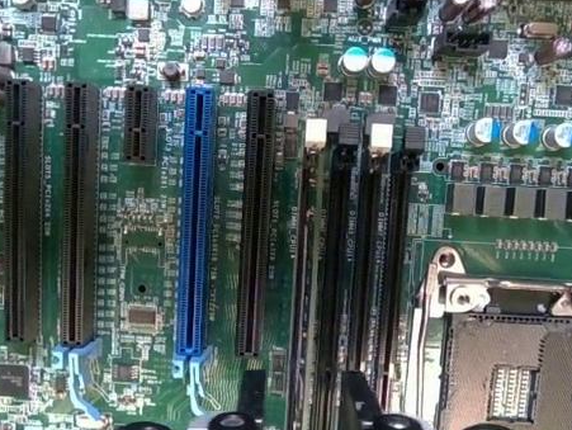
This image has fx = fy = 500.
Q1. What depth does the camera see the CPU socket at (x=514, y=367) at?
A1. I'd say 17.9 centimeters.

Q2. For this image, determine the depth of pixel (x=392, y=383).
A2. Around 17.8 centimeters.

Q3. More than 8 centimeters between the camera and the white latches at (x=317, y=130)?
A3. Yes.

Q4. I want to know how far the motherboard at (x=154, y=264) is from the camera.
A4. It's roughly 17.7 centimeters from the lens.

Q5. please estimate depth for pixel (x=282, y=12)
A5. Pixel (x=282, y=12) sits about 17.5 centimeters away.

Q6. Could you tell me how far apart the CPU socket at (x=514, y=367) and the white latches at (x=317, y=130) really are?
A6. About 11.0 centimeters apart.

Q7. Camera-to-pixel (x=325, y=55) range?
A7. Roughly 17.6 centimeters from the viewpoint.

